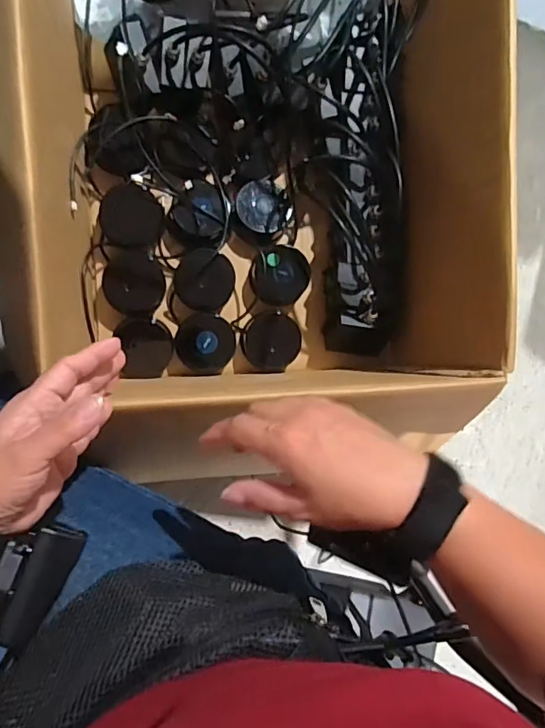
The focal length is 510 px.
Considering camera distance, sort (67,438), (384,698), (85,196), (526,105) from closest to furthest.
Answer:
(384,698)
(67,438)
(85,196)
(526,105)

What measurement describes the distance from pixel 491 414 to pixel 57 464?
962 mm

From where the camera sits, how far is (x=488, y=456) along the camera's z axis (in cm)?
107.7

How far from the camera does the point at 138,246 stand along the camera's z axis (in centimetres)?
60.7

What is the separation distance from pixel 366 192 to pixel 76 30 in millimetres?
361

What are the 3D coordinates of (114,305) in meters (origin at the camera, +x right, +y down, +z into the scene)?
(-0.188, -0.070, 0.606)

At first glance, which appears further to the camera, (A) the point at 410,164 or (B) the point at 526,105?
(B) the point at 526,105

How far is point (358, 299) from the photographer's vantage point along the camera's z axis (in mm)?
603

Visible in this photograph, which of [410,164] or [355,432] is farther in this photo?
[410,164]

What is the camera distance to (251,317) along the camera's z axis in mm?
643

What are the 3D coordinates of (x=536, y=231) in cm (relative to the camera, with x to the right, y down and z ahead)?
(55.7, -27.8, 107.7)

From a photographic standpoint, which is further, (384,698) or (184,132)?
(184,132)

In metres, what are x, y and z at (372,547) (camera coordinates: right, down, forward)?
(0.059, 0.107, 0.299)

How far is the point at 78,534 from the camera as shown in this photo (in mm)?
329

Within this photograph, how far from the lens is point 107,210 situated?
0.58 m

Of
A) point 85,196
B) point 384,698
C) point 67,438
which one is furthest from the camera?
point 85,196

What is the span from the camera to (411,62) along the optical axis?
58.2 cm

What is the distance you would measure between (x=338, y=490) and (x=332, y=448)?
0.078 ft

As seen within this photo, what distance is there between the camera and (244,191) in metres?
0.62

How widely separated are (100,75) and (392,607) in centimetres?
70.4

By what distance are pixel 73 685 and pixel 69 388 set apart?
0.18 meters

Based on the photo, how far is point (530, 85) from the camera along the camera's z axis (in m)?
1.04

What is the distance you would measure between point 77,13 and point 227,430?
1.638ft
